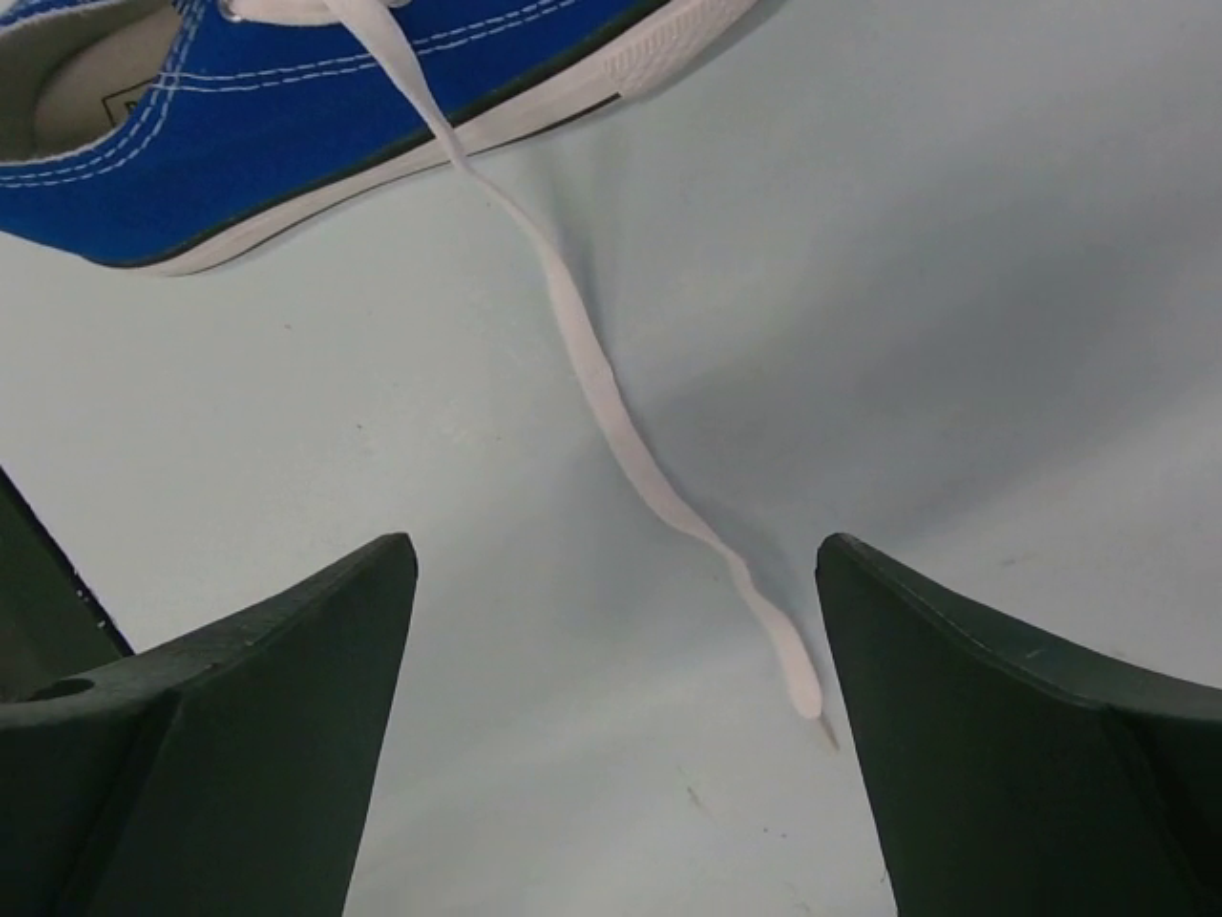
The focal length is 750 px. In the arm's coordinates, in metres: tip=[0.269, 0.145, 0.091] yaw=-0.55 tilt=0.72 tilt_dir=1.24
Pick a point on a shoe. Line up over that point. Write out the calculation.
Shoe: pixel (176, 132)
Going straight down, the gripper lands at: (663, 471)
Gap right in the picture ~ -0.103 m
Gap up in the picture ~ 0.087 m
Picture right, in the arm's axes = (cos(yaw), sin(yaw)) = (cos(-0.55), sin(-0.55)) = (0.853, -0.523)
Picture up, in the arm's axes = (-sin(yaw), cos(yaw)) = (0.523, 0.853)
Move = gap right * picture right + gap up * picture up = -0.103 * (0.853, -0.523) + 0.087 * (0.523, 0.853) = (-0.042, 0.128) m
Target = tip + move = (0.269, 0.145) + (-0.042, 0.128) = (0.227, 0.273) m
Length of the move = sqrt((-0.042)**2 + 0.128**2) = 0.135 m
Already lined up (within 0.02 m)? 0.135 >= 0.02, so no
